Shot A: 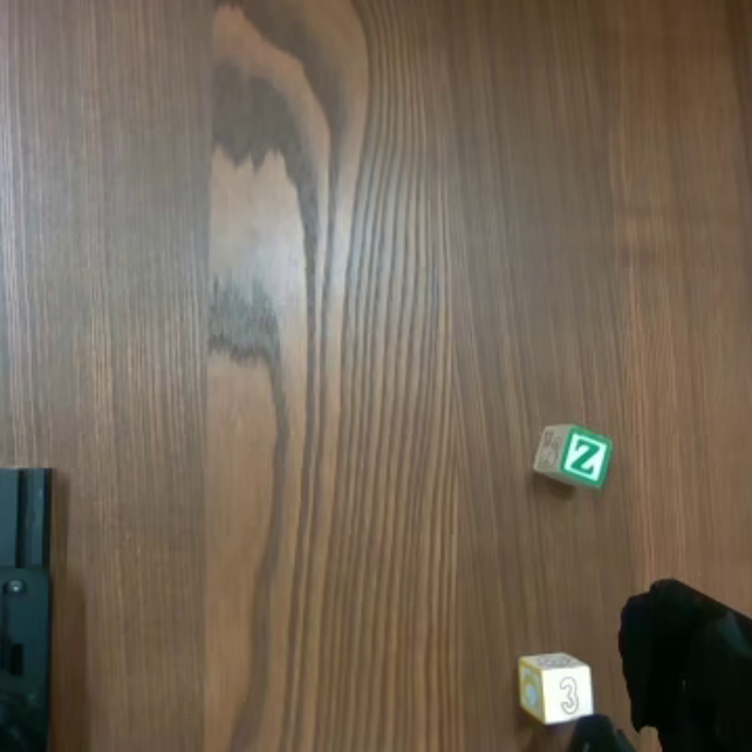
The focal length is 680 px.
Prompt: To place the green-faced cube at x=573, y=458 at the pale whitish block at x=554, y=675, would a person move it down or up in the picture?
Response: down

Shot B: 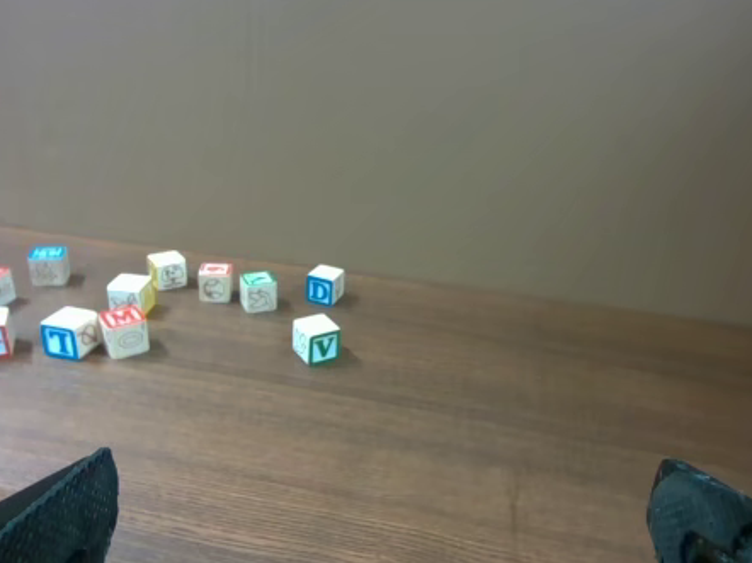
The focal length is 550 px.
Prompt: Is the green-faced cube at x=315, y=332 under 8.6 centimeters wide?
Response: Yes.

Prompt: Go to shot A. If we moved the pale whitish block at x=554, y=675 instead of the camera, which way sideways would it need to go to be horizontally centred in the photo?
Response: left

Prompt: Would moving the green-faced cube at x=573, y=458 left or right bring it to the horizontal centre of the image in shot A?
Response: left

